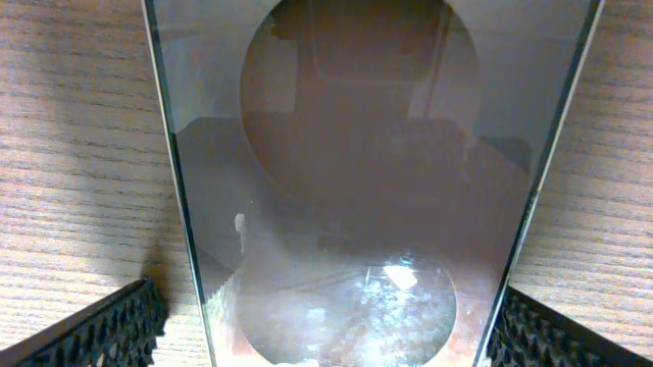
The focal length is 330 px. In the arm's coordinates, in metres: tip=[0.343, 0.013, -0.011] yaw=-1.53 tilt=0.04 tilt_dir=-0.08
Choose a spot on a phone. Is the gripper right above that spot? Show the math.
Phone: pixel (363, 113)
Going straight down, the gripper lands at: (325, 301)
Error right in the image ≈ 0.007 m
Error up in the image ≈ 0.056 m
Image right, in the arm's axes = (cos(yaw), sin(yaw)) = (cos(-1.53), sin(-1.53)) = (0.041, -0.999)
Image up, in the arm's axes = (-sin(yaw), cos(yaw)) = (0.999, 0.041)
Move = error right · image right + error up · image up = 0.007 · (0.041, -0.999) + 0.056 · (0.999, 0.041) = (0.056, -0.005) m
Target = tip + move = (0.343, 0.013) + (0.056, -0.005) = (0.399, 0.008) m
Length of the move = √(0.056² + (-0.005)²) = 0.056 m
Lined up (within 0.02 m)? 0.056 ≥ 0.02, so no
